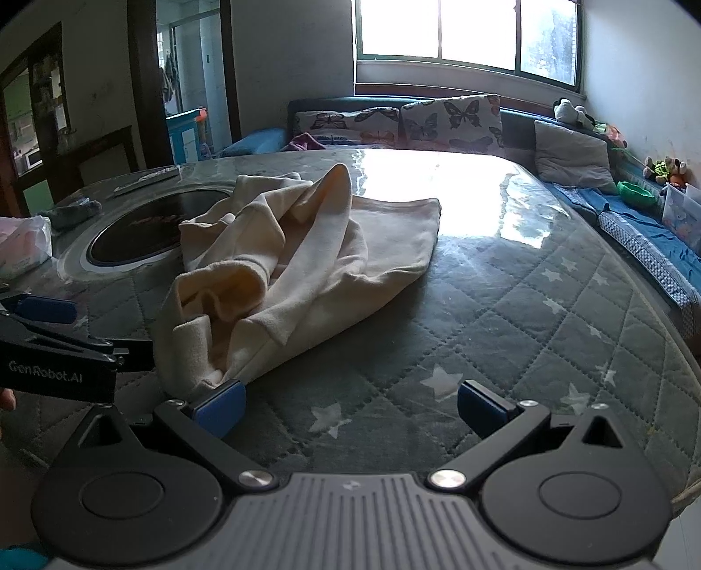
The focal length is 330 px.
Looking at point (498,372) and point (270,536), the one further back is point (498,372).
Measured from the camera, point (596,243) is 32.8 centimetres away.
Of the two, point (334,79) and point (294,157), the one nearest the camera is point (294,157).
